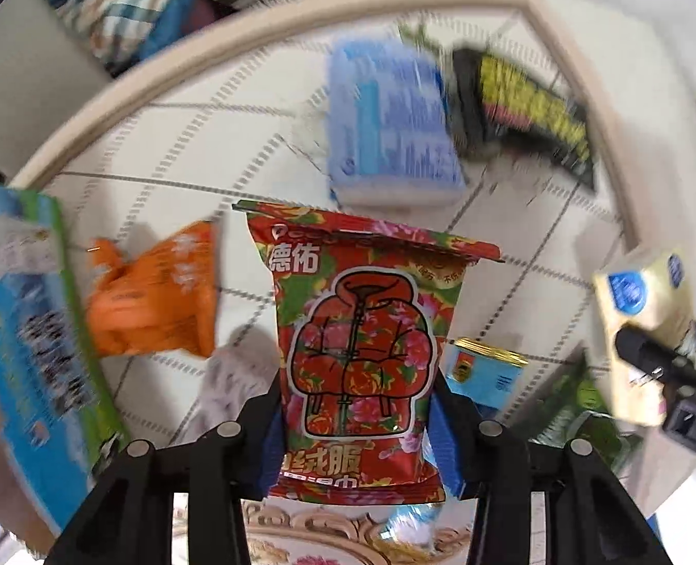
- nearer the camera, the white quilted mat at column 200, row 141 or the red floral plastic wipes packet at column 360, row 347: The red floral plastic wipes packet
- measured depth of the point at column 551, row 312: 6.1 inches
- line length the white quilted mat at column 200, row 141 to the red floral plastic wipes packet at column 360, row 347: 5.8 inches
- range the point at column 399, row 175 to the point at column 279, row 225: 2.3 inches
- closer to viewer the point at column 279, row 225 vs the point at column 399, row 175: The point at column 279, row 225
- less depth (the point at column 447, row 404 vs the point at column 613, row 201): The point at column 447, row 404
